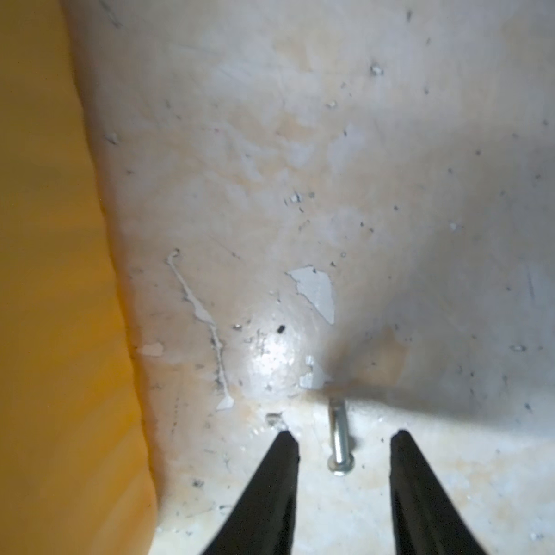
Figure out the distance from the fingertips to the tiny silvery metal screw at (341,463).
0.023m
